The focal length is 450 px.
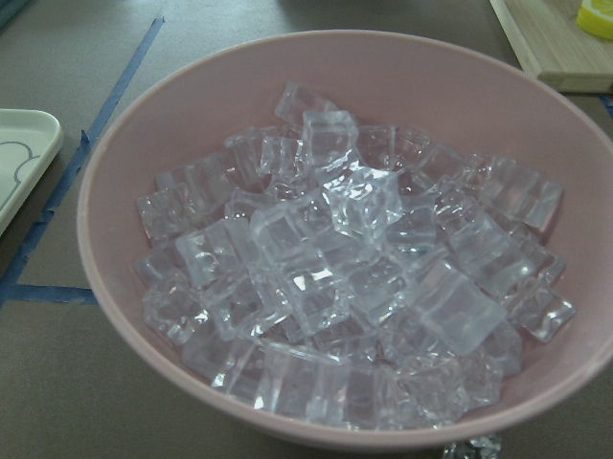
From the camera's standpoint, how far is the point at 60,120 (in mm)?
343

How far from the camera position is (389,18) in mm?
448

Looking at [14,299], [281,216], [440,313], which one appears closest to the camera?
[440,313]

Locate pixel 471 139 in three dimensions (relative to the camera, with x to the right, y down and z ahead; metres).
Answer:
(0.080, -0.046, 0.218)

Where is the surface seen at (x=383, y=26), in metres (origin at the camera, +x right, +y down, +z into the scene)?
(0.075, -0.203, 0.437)

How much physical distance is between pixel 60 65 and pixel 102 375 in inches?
12.10

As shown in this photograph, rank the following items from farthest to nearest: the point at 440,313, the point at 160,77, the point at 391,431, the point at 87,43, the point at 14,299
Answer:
the point at 87,43, the point at 160,77, the point at 14,299, the point at 440,313, the point at 391,431

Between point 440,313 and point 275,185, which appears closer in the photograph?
point 440,313

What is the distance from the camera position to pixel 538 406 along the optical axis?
0.11 meters

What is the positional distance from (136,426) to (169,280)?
0.08 metres

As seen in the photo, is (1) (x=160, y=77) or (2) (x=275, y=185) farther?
(1) (x=160, y=77)

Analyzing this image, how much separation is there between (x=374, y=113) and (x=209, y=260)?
0.408 ft

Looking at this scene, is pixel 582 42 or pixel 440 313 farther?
pixel 582 42

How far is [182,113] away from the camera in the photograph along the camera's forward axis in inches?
8.48

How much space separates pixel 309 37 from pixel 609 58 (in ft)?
0.96

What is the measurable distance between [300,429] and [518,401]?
0.06 m

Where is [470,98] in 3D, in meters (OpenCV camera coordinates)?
(0.078, -0.064, 0.211)

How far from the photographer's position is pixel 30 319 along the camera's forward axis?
233 mm

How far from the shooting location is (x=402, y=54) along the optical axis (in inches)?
8.56

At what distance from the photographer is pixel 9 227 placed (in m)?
0.27

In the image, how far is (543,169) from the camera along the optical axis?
0.634 feet

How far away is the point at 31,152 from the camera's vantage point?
31.6 cm

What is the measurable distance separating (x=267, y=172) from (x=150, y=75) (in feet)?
0.74
